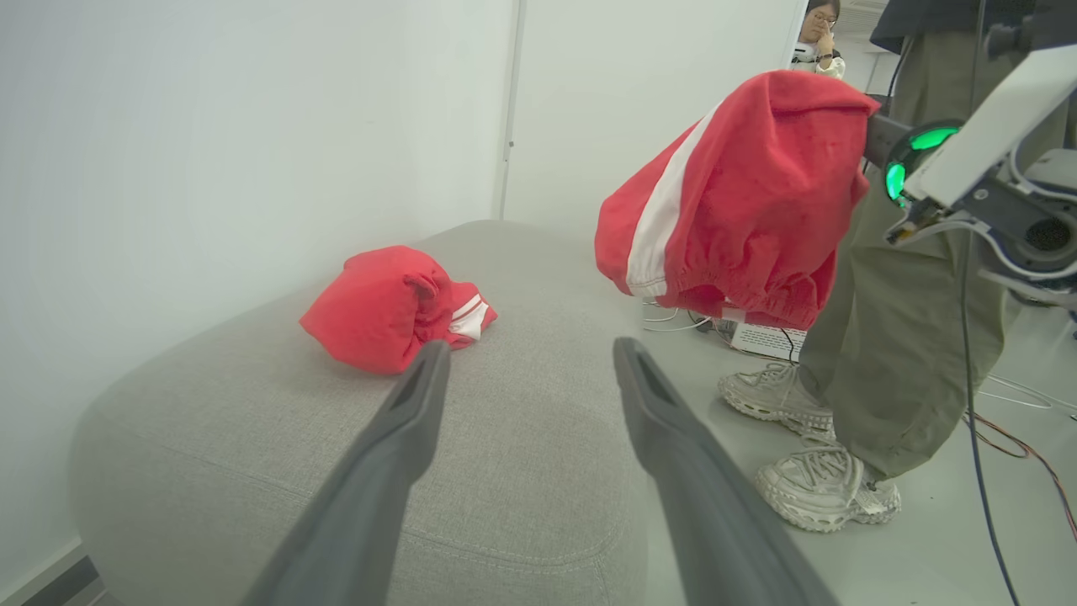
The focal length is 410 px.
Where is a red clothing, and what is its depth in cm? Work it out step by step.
Pixel: (724, 224)
Opposite edges: (696, 311), (776, 71)
Size in the image = √((776 − 696)² + (311 − 71)²) = 253 px
Real size ≈ 15.7 cm
Distance = focal length × real size ÷ size in the image = 410 × 15.7 ÷ 253 = 25.4 cm
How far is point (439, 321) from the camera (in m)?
0.429
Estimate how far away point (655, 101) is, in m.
1.343
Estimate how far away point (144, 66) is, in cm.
44.2
